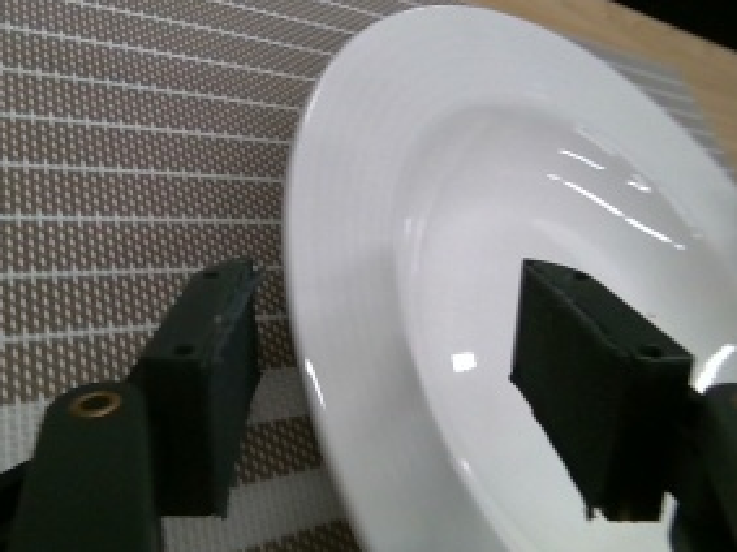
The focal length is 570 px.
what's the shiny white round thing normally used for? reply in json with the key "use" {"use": "serving or eating food"}
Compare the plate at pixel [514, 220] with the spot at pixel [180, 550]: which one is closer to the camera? The spot at pixel [180, 550]
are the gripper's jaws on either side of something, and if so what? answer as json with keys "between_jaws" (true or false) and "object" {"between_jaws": true, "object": "rim of the white plate"}
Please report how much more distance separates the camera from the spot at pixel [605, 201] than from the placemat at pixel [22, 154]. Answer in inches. ~3.4 inches
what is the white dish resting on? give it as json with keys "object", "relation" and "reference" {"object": "white dish", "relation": "on", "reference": "brown and white striped woven mat"}
